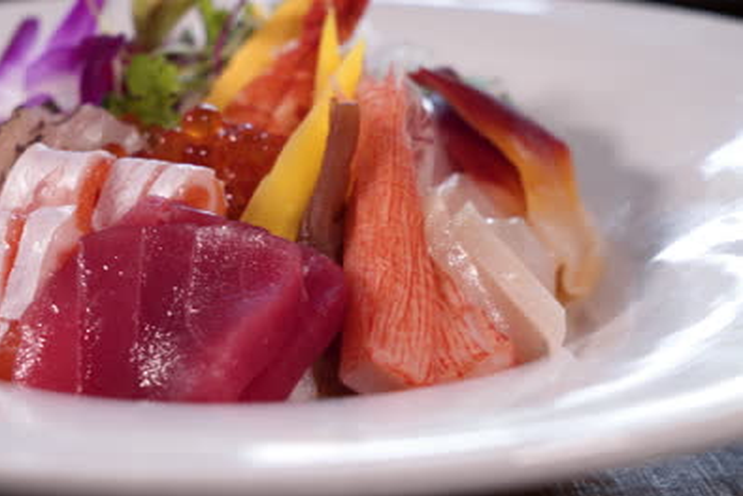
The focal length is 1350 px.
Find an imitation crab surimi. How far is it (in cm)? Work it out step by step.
Pixel: (402, 270)
Edge pixels: (364, 85), (429, 383)
Apparent size = sqrt((429 - 364)^2 + (383 - 85)^2) = 305 px
Actual size ≈ 6.0 cm
Depth = focal length * actual size / apparent size = 1350 * 6.0 / 305 = 26.6 cm
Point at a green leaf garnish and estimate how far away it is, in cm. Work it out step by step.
Pixel: (149, 91)
Edge pixels: (140, 121), (161, 55)
Apparent size = sqrt((161 - 140)^2 + (121 - 55)^2) = 69 px
Actual size ≈ 1.8 cm
Depth = focal length * actual size / apparent size = 1350 * 1.8 / 69 = 35.2 cm
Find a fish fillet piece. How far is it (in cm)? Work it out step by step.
Pixel: (180, 310)
Edge pixels: (21, 329), (342, 295)
Apparent size = sqrt((342 - 21)^2 + (329 - 295)^2) = 323 px
Actual size ≈ 5.9 cm
Depth = focal length * actual size / apparent size = 1350 * 5.9 / 323 = 24.7 cm
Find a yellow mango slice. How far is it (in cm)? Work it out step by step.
Pixel: (302, 159)
Edge pixels: (266, 229), (361, 44)
Apparent size = sqrt((361 - 266)^2 + (229 - 44)^2) = 208 px
Actual size ≈ 4.3 cm
Depth = focal length * actual size / apparent size = 1350 * 4.3 / 208 = 27.9 cm
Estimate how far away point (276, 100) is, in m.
0.34
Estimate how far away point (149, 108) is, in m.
0.35
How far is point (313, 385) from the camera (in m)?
0.26
